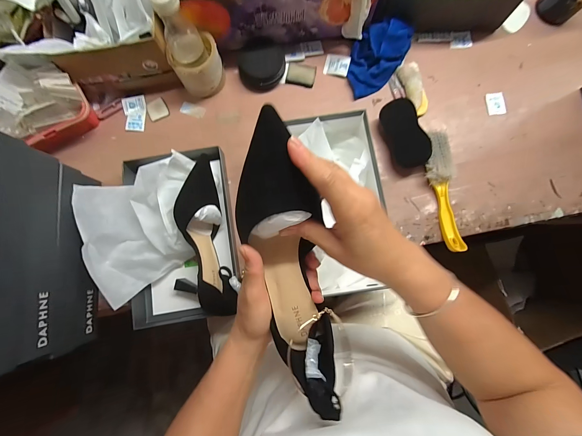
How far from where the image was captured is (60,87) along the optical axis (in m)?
0.462

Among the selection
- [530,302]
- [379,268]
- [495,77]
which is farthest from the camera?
[530,302]

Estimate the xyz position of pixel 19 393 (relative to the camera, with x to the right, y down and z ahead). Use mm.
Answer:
(-854, 552, 835)

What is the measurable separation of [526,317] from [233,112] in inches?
54.01

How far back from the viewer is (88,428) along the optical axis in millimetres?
992

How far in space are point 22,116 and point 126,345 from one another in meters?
0.940

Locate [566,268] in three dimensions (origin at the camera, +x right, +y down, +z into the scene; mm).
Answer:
(958, 177, 925)

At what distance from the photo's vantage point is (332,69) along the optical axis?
21.65 inches

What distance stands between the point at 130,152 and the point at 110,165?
0.159 ft

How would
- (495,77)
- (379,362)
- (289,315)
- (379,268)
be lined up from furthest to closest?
(495,77) → (379,362) → (289,315) → (379,268)

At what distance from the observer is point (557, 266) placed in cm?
94.8

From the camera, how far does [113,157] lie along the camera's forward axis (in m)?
0.538

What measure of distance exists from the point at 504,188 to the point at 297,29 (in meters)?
0.507

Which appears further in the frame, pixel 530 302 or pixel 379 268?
pixel 530 302

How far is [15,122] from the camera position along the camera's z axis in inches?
18.02

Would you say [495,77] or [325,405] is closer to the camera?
[325,405]

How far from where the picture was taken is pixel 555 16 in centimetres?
54.6

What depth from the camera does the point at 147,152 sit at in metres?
0.541

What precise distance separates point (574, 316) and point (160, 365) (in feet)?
5.265

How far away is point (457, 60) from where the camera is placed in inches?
21.99

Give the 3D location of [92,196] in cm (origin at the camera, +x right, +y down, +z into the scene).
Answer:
(-32.2, -3.4, 43.0)

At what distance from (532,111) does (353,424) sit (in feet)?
2.160

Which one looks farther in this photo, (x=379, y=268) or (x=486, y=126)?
(x=486, y=126)
